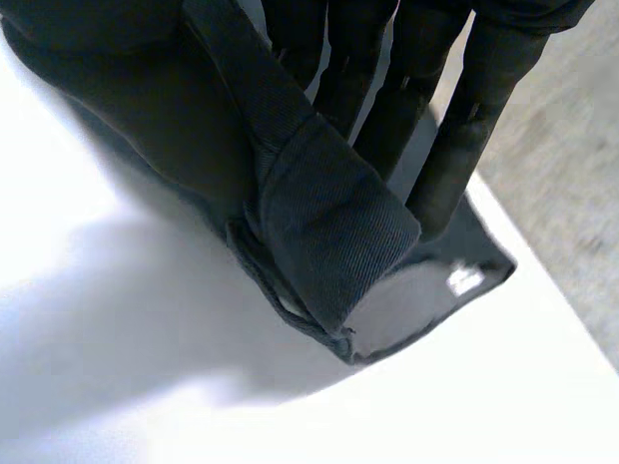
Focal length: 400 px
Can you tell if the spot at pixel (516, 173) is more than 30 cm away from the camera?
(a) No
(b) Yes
b
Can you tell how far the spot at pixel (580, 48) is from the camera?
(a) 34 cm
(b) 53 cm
b
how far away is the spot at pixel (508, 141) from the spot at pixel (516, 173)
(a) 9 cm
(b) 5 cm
b
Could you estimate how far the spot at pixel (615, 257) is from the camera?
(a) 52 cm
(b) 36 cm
a
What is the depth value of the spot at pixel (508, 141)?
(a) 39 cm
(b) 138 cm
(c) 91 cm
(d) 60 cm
d
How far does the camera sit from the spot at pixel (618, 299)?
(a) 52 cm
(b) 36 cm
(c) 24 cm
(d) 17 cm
a
